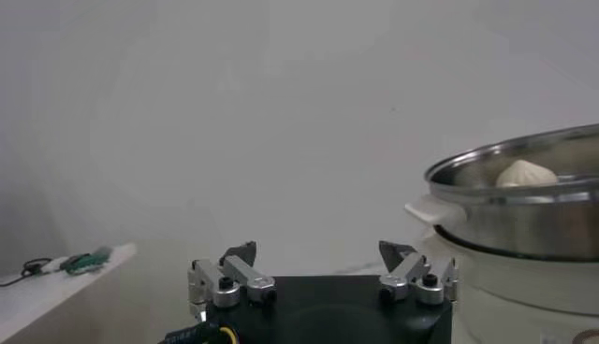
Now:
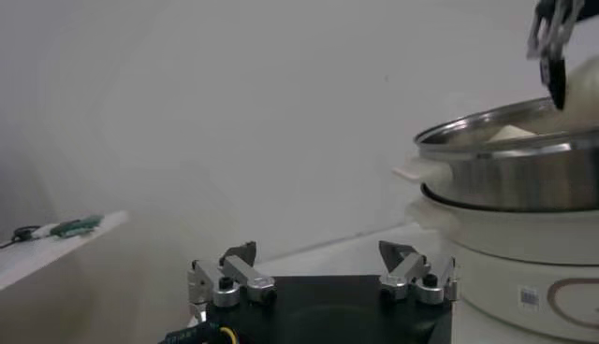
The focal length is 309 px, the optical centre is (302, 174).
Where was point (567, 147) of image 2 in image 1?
[586, 196]
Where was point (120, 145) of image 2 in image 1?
[130, 176]
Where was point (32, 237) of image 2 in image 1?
[42, 272]
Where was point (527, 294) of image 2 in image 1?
[549, 341]
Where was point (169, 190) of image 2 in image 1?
[178, 220]
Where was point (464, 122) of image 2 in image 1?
[474, 155]
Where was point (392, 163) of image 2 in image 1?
[401, 192]
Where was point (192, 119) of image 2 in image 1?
[202, 150]
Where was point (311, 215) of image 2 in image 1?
[320, 245]
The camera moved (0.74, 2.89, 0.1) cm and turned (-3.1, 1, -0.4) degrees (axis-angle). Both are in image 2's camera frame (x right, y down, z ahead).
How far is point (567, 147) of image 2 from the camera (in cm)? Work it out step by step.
In image 1: (586, 196)
Lens distortion: small
Without the rotation = (586, 196) rotated by (3.1, -1, 0.4) degrees = (575, 181)
Disparity in y = 181 - 147 = 34 px
Pixels from centre = 181 - 174 = 7 px
Depth = (focal length * move down - pixels from centre * move ahead) / disparity = (309 * 2.89 - 7 * 0.1) / 34 = (893.01 - 0.7) / 34 = 892.31 / 34 = 26.2 cm
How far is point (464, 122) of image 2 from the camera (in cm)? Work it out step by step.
In image 1: (474, 155)
Lens distortion: small
Without the rotation = (474, 155) rotated by (3.1, -1, 0.4) degrees = (468, 140)
Disparity in y = 140 - 122 = 18 px
Pixels from centre = 140 - 174 = -34 px
Depth = (focal length * move down - pixels from centre * move ahead) / disparity = (309 * 2.89 - (-34) * 0.1) / 18 = (893.01 - (-3.4)) / 18 = 896.41 / 18 = 49.8 cm
